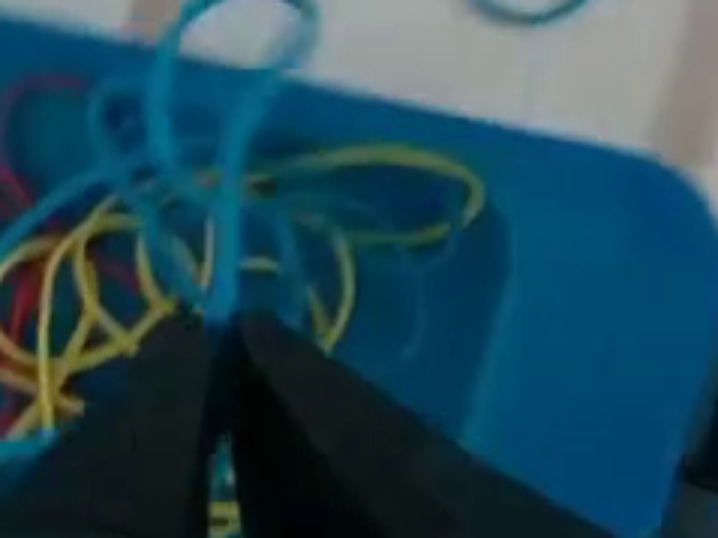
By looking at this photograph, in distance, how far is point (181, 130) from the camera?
0.211m

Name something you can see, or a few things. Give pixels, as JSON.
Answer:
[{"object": "blue rubber band", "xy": [205, 130]}]

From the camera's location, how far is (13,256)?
20.8cm

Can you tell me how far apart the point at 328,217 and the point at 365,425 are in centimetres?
14.4

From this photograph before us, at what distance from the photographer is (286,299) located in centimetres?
22.4

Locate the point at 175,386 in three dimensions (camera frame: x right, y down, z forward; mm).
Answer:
(-16, 10, 85)

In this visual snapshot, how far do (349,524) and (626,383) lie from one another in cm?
13.0

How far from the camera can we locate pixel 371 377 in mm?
231

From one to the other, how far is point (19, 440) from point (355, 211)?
91 mm

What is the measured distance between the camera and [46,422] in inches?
8.39

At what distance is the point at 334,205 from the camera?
22.2 cm

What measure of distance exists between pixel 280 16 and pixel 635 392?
0.104 m

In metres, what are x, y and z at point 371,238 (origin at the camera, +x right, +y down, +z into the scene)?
(0.002, -0.007, 0.223)

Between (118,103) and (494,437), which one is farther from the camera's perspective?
(494,437)

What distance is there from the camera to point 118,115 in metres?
0.209

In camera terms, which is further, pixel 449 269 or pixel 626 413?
pixel 449 269

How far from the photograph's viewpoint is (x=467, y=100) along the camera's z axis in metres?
0.227

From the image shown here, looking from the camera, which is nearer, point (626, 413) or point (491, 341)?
point (626, 413)
